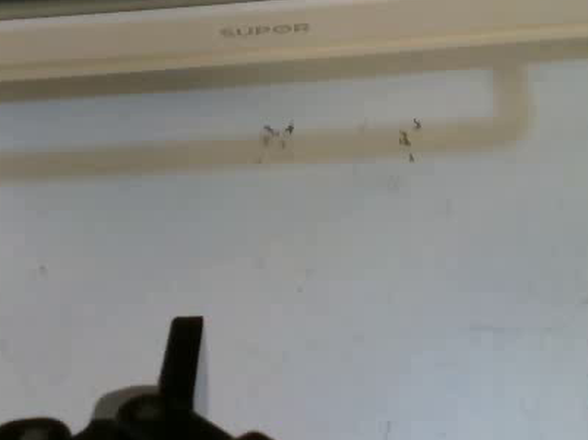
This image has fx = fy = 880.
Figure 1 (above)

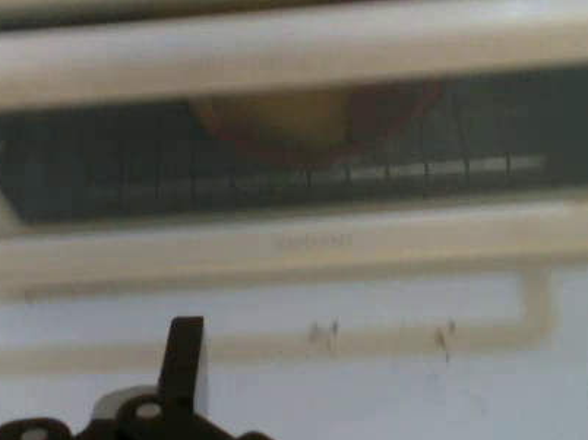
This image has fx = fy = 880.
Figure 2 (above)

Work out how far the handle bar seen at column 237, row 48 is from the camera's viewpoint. Approx. 27.3 cm.
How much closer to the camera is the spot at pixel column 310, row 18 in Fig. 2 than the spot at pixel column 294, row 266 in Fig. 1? 18.1 cm.
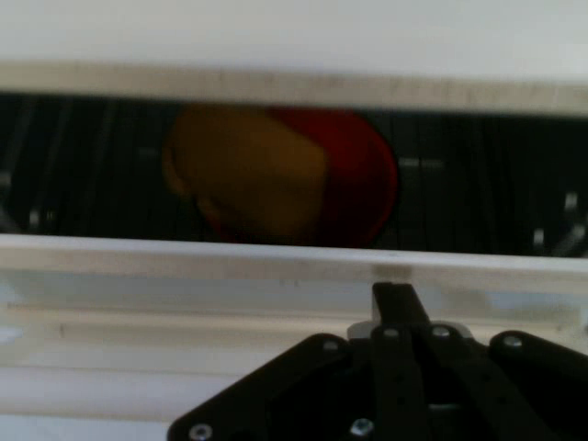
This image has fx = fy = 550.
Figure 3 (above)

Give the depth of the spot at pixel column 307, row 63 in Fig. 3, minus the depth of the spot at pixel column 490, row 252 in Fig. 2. -29.9 cm.
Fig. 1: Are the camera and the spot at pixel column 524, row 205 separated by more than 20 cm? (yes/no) Yes.
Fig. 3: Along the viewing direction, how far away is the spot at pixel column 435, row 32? Approx. 20.6 cm.
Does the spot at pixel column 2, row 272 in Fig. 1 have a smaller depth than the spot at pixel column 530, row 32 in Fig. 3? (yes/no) No.
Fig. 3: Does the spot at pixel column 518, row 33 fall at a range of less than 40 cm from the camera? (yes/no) Yes.
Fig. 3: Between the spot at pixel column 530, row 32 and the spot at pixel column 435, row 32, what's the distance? Approx. 3.6 cm.
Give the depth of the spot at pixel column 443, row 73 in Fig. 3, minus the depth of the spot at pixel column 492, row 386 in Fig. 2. -31.8 cm.
